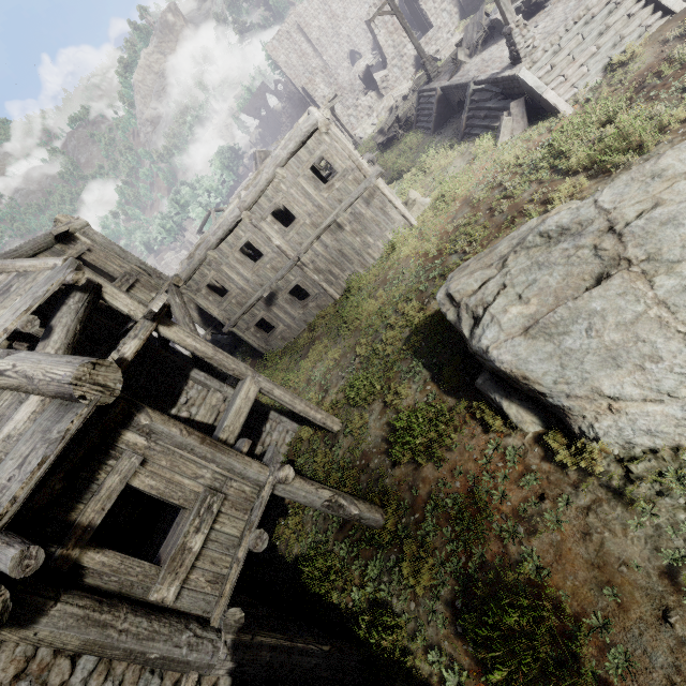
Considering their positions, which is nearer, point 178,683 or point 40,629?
point 40,629

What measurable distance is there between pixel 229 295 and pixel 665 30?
17.2 m

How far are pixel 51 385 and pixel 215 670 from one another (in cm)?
409

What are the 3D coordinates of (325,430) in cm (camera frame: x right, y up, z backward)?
(-55, -272, -1070)

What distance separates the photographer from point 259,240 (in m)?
14.3

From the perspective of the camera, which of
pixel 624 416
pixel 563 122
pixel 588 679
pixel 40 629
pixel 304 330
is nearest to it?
pixel 40 629

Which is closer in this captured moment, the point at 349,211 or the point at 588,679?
the point at 588,679

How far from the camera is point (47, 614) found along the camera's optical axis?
11.6ft

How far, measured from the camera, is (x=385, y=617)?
585cm

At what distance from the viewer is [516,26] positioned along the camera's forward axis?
39.1 ft

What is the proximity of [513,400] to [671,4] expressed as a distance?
13.8 m

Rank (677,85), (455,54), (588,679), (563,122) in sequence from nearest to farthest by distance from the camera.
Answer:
(588,679) → (677,85) → (563,122) → (455,54)

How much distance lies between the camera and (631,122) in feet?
26.8

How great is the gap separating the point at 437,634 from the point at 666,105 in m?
12.6

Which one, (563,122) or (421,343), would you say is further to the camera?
(563,122)

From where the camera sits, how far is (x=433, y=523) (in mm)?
6543

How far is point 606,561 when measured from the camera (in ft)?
15.0

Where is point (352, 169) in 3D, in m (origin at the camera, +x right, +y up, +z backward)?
(0.35, 6.64, -13.15)

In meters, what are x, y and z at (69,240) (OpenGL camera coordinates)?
(-7.13, 2.66, -8.93)

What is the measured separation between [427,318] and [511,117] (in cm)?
898

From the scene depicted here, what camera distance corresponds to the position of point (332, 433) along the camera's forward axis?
1034 centimetres

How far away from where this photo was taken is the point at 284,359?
635 inches

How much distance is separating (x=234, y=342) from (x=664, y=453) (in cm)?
2190
